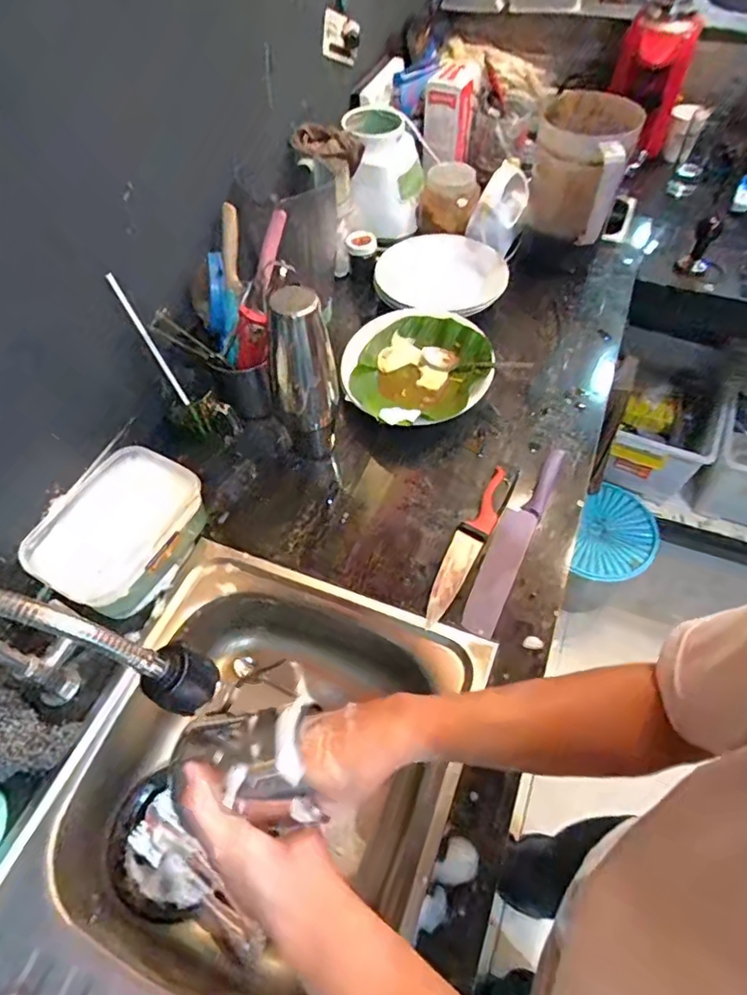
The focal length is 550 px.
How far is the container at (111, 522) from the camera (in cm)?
68.9
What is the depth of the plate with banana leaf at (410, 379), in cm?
85.4
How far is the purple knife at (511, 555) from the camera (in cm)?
71.7
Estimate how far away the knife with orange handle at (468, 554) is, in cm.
71.4
